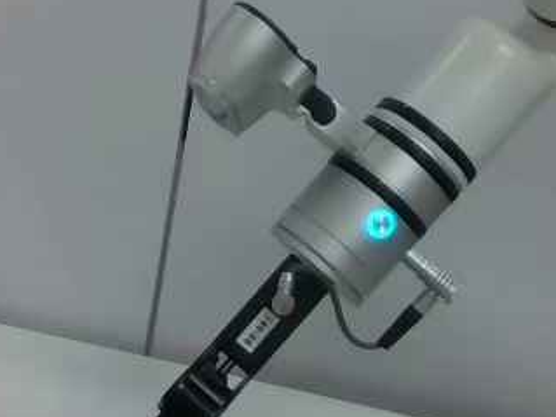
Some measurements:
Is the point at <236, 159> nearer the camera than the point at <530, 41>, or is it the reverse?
point at <530, 41>
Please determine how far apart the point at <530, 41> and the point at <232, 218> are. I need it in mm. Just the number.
302
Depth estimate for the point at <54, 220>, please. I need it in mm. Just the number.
758
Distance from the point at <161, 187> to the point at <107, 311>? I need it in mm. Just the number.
104
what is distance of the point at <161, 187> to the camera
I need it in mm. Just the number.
744
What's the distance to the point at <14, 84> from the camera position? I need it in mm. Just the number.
738
